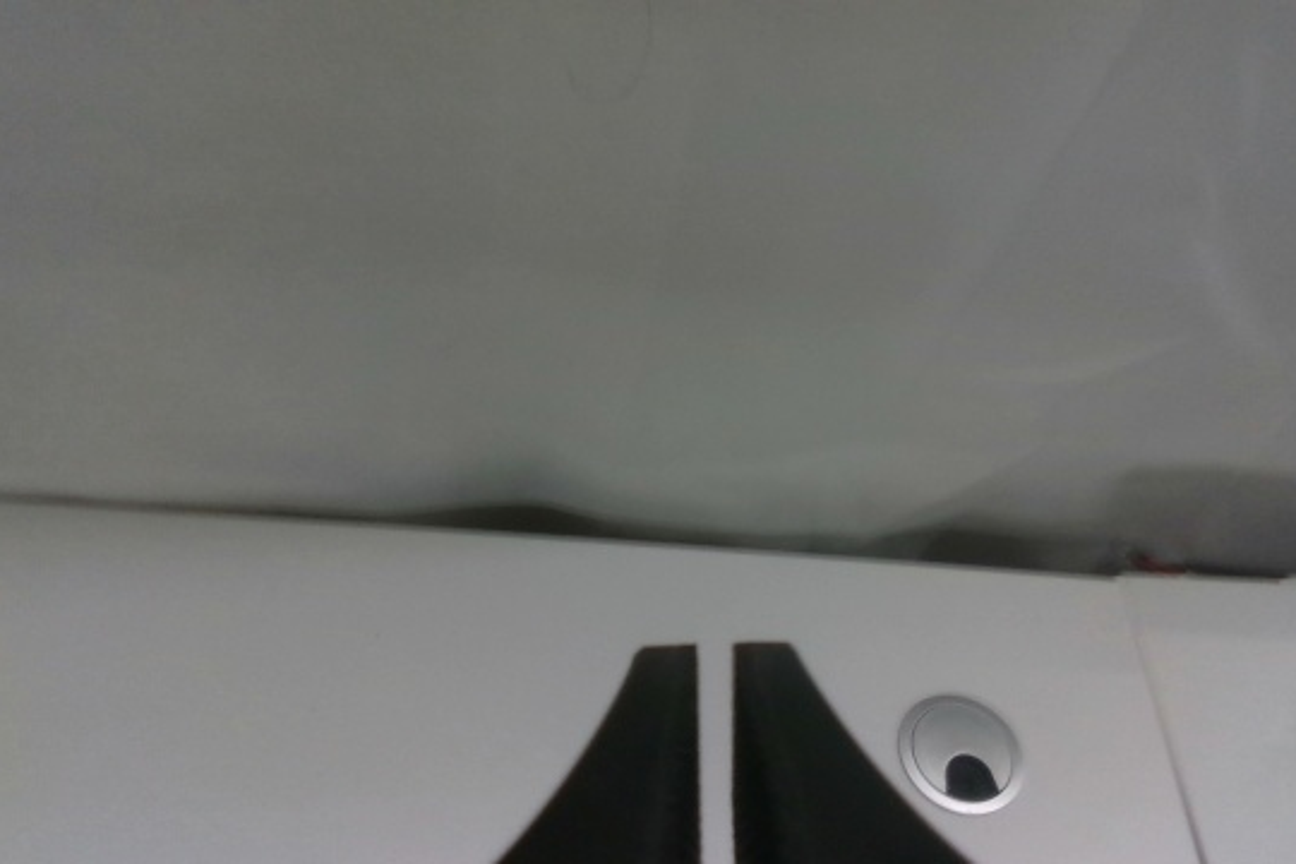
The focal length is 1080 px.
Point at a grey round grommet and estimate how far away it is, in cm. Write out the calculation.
Pixel: (958, 747)
Edges: (901, 754), (1021, 754)
Span in pixels = 1021 - 901 = 120 px
True span: about 5.6 cm
Distance from the camera = focal length * true span / span in pixels = 1080 * 5.6 / 120 = 50.4 cm
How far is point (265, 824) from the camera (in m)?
0.437
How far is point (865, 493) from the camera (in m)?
0.569
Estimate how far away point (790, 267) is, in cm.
44.5
